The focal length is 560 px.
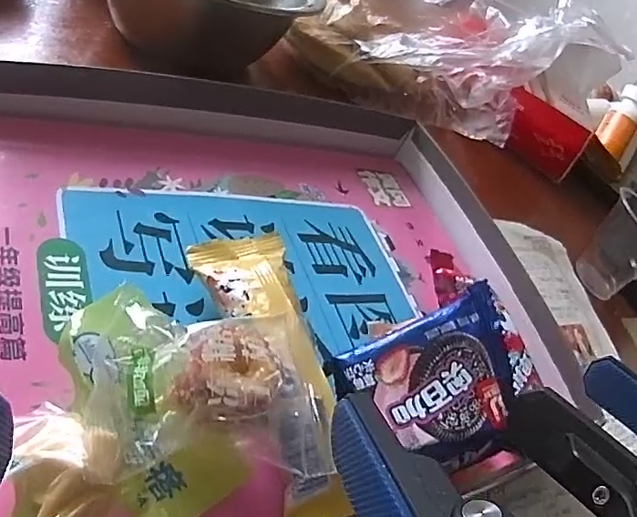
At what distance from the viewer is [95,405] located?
0.457 ft

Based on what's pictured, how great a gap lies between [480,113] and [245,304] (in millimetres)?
342

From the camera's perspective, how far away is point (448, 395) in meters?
0.201

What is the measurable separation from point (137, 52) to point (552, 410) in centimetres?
33.7

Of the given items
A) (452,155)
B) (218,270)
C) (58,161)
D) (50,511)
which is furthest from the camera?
(452,155)

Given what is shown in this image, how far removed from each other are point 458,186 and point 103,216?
0.216 m

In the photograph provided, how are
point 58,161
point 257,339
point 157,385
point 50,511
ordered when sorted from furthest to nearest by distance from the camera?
point 58,161
point 257,339
point 157,385
point 50,511

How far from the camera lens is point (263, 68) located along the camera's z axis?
1.365 ft

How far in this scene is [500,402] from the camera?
7.85 inches

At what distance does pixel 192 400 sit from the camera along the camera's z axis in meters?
0.146

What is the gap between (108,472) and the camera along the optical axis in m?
0.131

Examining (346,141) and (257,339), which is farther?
(346,141)

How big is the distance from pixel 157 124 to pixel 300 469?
0.196 meters

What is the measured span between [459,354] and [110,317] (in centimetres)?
12.7

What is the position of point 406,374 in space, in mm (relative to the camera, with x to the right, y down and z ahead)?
(34, 42, 204)

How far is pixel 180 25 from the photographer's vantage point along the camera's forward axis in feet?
1.070

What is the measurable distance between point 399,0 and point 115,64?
0.218 meters

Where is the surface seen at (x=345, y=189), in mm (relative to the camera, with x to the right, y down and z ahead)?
(17, -40, 329)

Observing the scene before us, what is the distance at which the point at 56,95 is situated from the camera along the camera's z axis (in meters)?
0.247

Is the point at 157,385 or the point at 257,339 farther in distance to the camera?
the point at 257,339

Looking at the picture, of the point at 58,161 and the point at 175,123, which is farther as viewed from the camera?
the point at 175,123

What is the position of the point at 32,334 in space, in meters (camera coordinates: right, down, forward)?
(-0.098, 0.027, 0.176)

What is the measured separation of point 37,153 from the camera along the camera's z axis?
23.2cm
